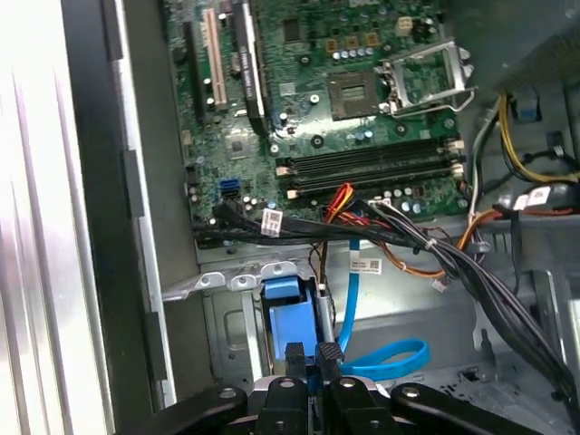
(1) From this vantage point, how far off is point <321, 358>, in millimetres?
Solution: 145 mm or so.
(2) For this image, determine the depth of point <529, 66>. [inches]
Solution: I'd estimate 9.9 in.
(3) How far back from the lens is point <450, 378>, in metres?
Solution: About 0.321 m from the camera.
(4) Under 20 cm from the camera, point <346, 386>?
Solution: Yes.
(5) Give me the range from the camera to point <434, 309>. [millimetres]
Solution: It's 330 mm away.
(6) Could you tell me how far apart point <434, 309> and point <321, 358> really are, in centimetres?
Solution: It's about 22.3 cm.
